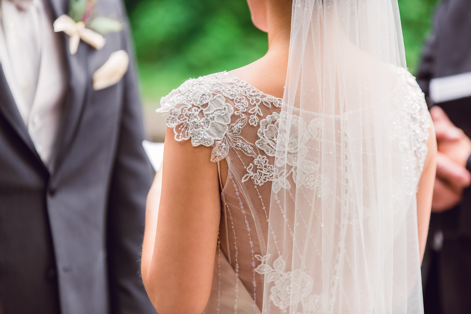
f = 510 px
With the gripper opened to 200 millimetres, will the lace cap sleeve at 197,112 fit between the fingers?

Yep.

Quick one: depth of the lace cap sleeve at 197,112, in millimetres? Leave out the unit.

694

